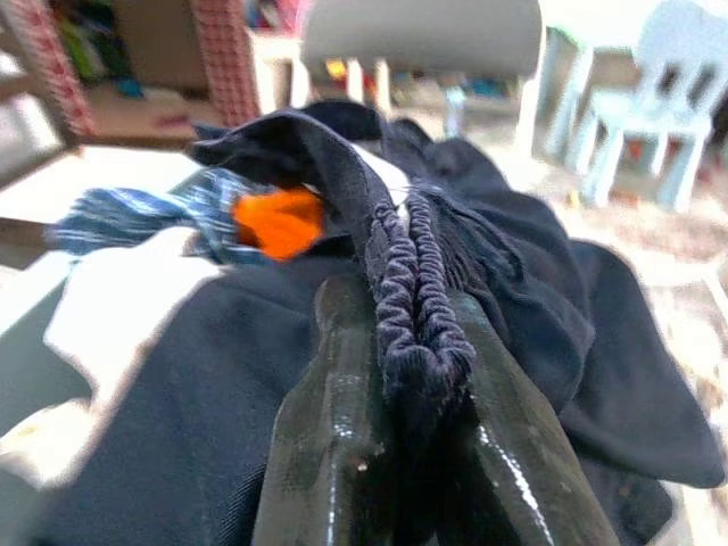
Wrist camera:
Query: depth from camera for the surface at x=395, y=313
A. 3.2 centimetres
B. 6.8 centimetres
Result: B
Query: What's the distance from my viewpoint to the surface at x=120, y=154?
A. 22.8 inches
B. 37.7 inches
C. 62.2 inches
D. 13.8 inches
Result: B
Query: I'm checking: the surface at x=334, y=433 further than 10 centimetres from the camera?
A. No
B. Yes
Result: A
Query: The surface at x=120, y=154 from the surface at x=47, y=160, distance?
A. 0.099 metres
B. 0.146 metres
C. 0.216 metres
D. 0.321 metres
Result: B
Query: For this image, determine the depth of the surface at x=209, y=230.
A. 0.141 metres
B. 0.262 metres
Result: B
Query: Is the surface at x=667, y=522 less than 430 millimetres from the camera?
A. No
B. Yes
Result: B
